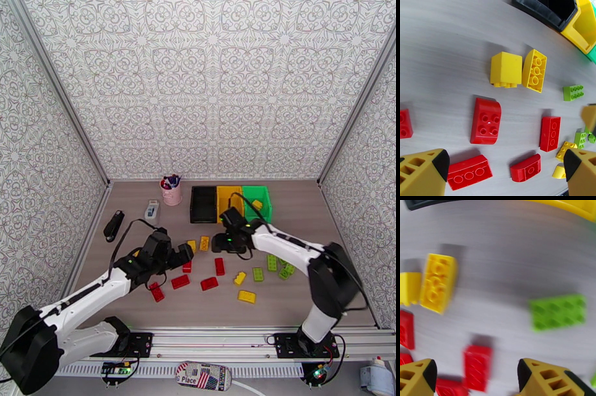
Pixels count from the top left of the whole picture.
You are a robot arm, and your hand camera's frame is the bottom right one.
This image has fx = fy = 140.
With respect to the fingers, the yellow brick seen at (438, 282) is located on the left.
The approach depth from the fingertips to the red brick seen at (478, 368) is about 3.4 centimetres.
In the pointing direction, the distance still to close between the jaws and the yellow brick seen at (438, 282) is 8.1 centimetres.
